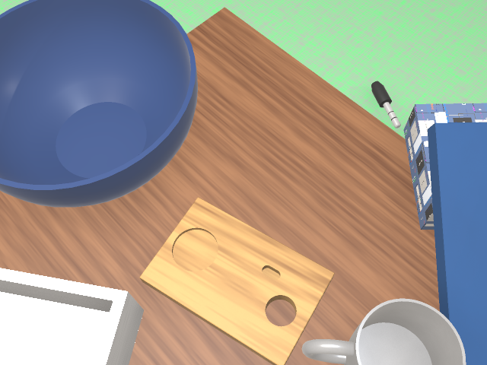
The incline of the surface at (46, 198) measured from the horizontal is 85 deg.
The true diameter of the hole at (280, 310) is 2.5 cm.
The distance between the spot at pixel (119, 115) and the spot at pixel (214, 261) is 19.2 cm.
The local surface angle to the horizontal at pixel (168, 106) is 42 deg.
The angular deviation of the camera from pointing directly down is 28 deg.
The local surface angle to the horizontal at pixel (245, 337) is 0 deg.
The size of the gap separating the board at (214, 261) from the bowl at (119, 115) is 4.2 cm.
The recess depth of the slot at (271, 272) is 0.8 cm.
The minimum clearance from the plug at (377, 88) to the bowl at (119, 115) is 18.6 cm.
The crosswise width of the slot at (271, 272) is 0.9 cm.
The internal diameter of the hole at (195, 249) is 4.0 cm.
